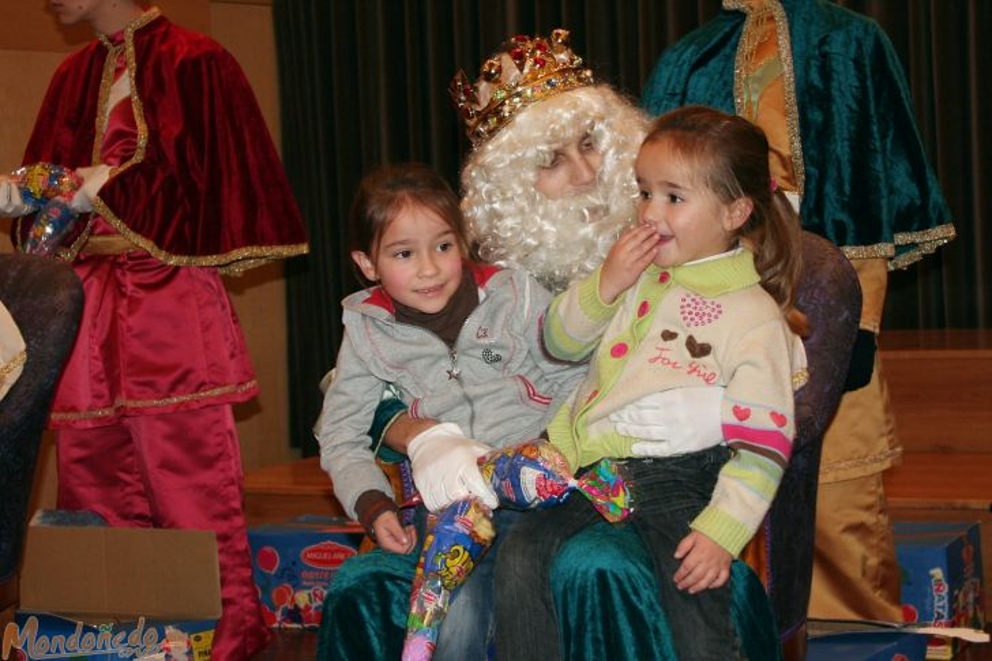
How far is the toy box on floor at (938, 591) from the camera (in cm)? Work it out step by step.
Edge pixels: (935, 521), (941, 660)
Real size ≈ 31.9 cm
Size in pixels = √((941 − 935)² + (660 − 521)²) = 139 px
Focal length ≈ 1420 px
Depth = focal length × real size ÷ size in pixels = 1420 × 31.9 ÷ 139 = 325.9 cm
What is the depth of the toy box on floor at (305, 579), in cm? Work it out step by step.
Edge pixels: (248, 538), (362, 538)
Real size ≈ 30.6 cm
Size in pixels = 362 − 248 = 114 px
Depth = focal length × real size ÷ size in pixels = 1420 × 30.6 ÷ 114 = 381.2 cm
